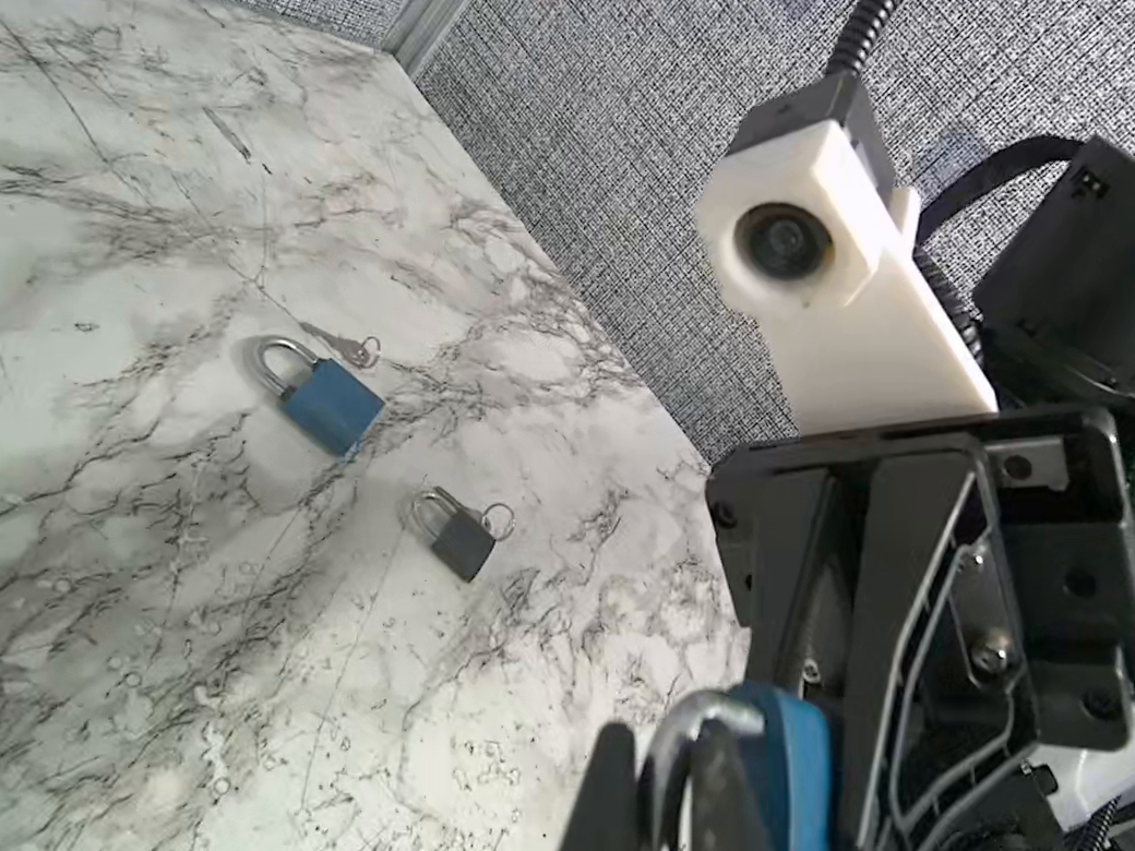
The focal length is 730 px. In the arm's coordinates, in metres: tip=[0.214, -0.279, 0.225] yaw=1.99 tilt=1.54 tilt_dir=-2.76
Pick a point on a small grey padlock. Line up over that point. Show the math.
Small grey padlock: at (462, 538)
Going straight down, the gripper lands at: (651, 772)
Gap right in the picture: about 0.059 m, ignoring height (the point only appears left of the landing spot because of the viewpoint)
Gap up in the picture: about 0.246 m
Picture right, in the arm's axes = (cos(yaw), sin(yaw)) = (cos(1.99), sin(1.99)) = (-0.407, 0.913)
Picture up, in the arm's axes = (-sin(yaw), cos(yaw)) = (-0.913, -0.407)
Move = gap right * picture right + gap up * picture up = 0.059 * (-0.407, 0.913) + 0.246 * (-0.913, -0.407) = (-0.249, -0.046) m
Target = tip + move = (0.214, -0.279) + (-0.249, -0.046) = (-0.035, -0.325) m
Distance to move = sqrt((-0.249)^2 + (-0.046)^2) = 0.253 m
Lined up already (within 0.02 m)? 0.253 >= 0.02, so no
